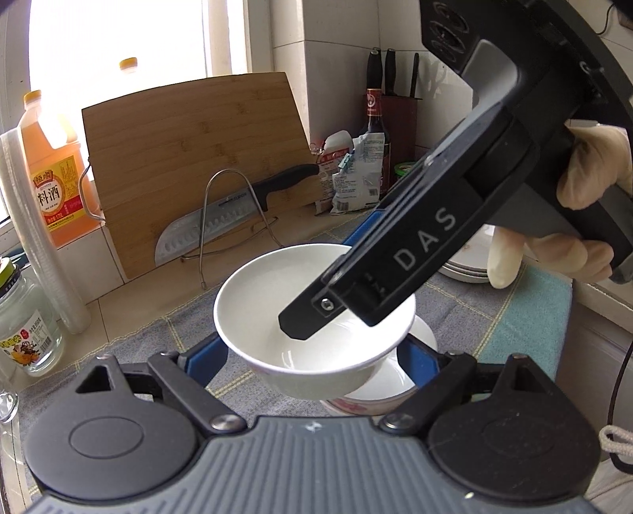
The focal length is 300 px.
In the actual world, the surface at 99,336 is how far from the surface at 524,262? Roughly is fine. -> Close to 0.67 m.
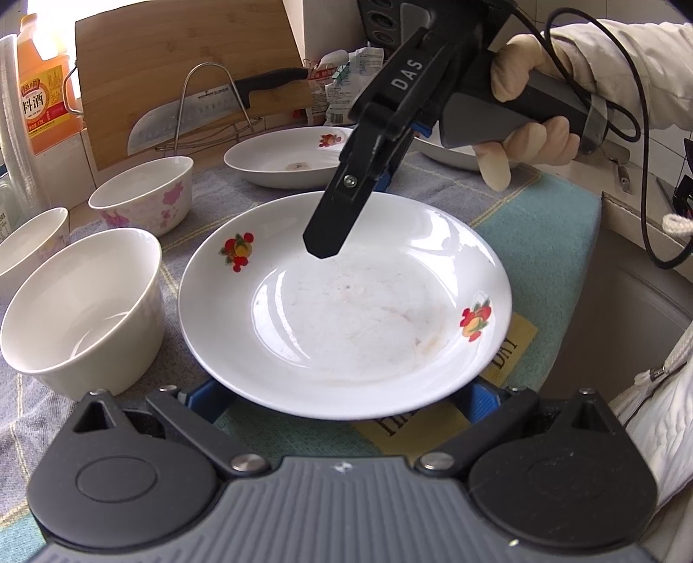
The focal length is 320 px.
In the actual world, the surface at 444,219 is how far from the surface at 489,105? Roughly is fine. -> Close to 0.08 m.
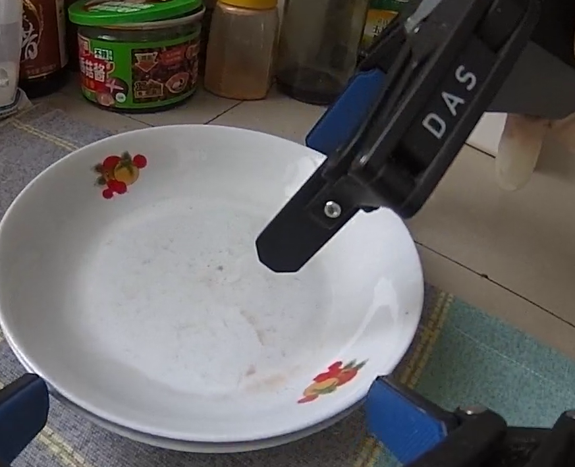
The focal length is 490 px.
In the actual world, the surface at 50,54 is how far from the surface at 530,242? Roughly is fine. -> Close to 0.38 m.
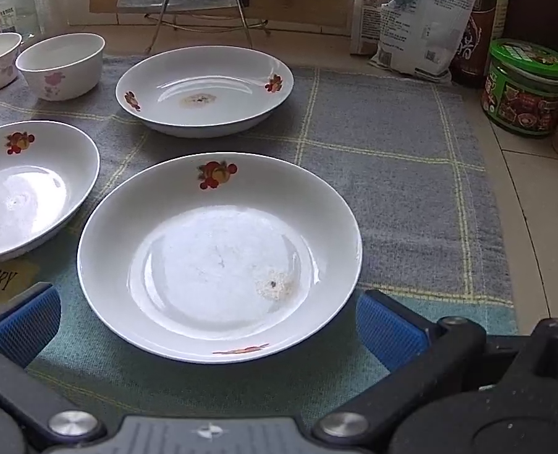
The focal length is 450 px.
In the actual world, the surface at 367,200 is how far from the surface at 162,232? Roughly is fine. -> Close to 0.16 m.
